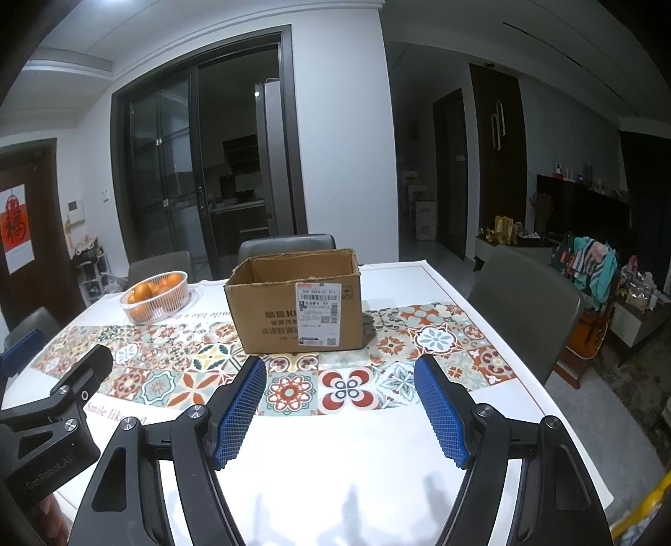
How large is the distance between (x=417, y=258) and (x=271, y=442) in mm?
2974

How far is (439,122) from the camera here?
2.759 m

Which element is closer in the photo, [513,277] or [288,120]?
[513,277]

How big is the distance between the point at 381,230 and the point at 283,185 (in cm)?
71.5

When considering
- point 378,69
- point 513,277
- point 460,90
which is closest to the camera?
point 513,277

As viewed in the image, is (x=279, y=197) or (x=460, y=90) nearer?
(x=279, y=197)

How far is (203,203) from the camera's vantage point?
5.148 ft

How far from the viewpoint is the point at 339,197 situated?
60.24 inches

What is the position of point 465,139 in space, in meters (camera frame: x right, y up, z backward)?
(1.398, 1.667, -2.274)

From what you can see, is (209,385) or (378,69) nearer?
(209,385)

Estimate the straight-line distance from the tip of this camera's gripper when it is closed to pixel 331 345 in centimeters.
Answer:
33.9

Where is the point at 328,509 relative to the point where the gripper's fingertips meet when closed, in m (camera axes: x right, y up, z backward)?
(-0.013, -0.205, -0.079)

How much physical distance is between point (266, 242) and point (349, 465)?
78.7 cm

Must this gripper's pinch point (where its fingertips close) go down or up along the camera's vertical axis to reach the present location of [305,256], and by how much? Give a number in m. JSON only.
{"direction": "up", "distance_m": 0.105}

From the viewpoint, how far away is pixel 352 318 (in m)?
0.436

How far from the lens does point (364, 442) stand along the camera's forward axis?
290 millimetres

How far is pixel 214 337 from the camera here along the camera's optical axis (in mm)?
536

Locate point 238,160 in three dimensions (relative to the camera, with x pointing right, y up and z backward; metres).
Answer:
(-1.460, 1.875, -3.223)

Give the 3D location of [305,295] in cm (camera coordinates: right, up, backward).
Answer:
(-5.5, -1.0, -41.4)

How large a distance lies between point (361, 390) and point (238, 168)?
3.813m

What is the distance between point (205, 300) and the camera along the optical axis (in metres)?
0.715

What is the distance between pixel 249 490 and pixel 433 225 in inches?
148.87

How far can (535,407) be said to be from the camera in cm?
27.9

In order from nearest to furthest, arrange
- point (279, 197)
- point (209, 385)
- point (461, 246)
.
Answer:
point (209, 385) < point (279, 197) < point (461, 246)

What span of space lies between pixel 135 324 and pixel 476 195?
113.34 inches

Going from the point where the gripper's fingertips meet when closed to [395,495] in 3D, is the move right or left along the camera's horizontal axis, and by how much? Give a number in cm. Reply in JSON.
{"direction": "right", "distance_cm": 6.2}

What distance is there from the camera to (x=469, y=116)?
6.627 ft
